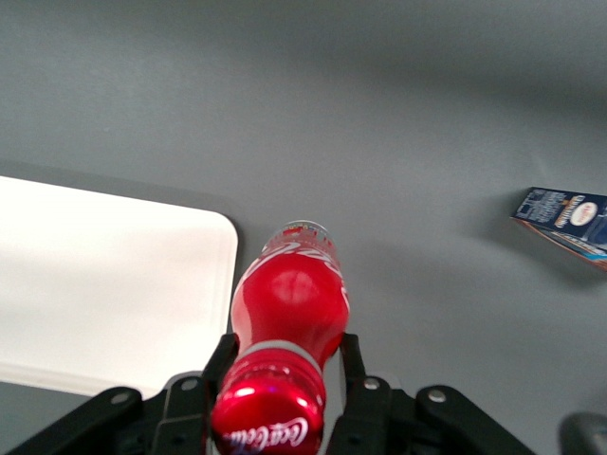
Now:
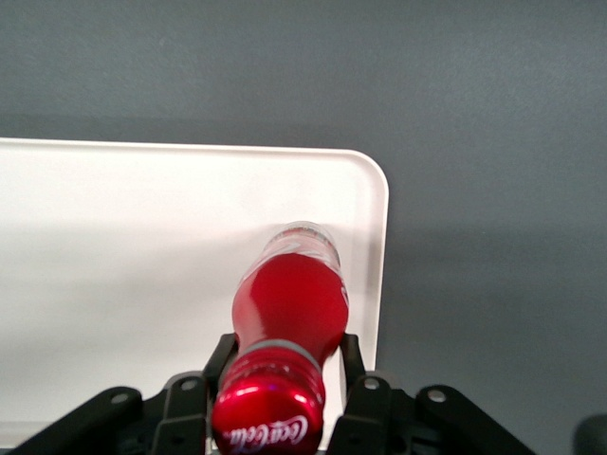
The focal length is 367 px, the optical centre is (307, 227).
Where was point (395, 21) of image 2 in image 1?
[253, 133]
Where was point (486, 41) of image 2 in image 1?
[313, 153]
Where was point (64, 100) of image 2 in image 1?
[40, 156]
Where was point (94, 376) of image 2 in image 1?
[35, 338]
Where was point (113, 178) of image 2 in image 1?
[64, 209]
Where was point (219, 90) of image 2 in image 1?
[137, 163]
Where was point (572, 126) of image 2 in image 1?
[371, 215]
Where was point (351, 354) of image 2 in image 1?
on the gripper
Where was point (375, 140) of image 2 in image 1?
[235, 207]
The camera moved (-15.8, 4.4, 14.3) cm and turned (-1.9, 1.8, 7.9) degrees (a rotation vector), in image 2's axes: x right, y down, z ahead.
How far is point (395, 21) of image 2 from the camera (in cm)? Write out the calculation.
Match in image 1: (253, 133)
Lens distortion: small
With the camera's turn undone = (253, 133) rotated by (1.9, -1.8, -7.9) degrees = (227, 129)
Shift in x = 227 - 395 = -168 px
Pixels from centre = 227 - 307 = -80 px
Depth = (focal length × move right - pixels from centre × move ahead) / shift = (367 × (-15.8) - (-80) × 14.3) / (-168) = (-5798.6 - (-1144)) / (-168) = -4654.6 / (-168) = 27.7 cm
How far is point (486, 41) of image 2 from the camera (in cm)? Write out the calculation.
Match in image 1: (313, 153)
Lens distortion: small
With the camera's turn undone = (313, 153) rotated by (1.9, -1.8, -7.9) degrees = (290, 141)
Shift in x = 290 - 486 = -196 px
Pixels from centre = 290 - 307 = -17 px
Depth = (focal length × move right - pixels from centre × move ahead) / shift = (367 × (-15.8) - (-17) × 14.3) / (-196) = (-5798.6 - (-243.1)) / (-196) = -5555.5 / (-196) = 28.3 cm
